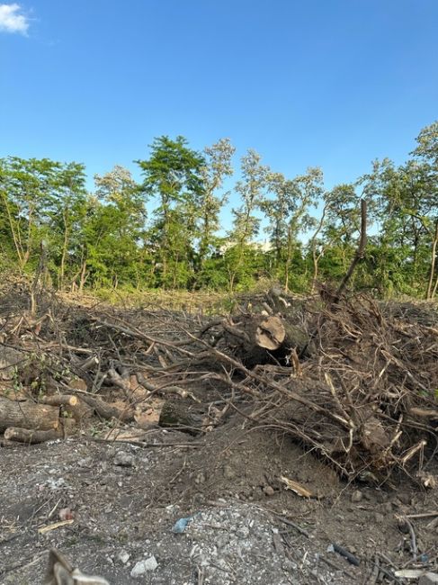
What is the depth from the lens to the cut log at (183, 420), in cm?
363.5
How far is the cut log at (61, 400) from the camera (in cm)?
388.3
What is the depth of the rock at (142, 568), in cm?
197.7
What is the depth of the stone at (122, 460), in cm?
299.4
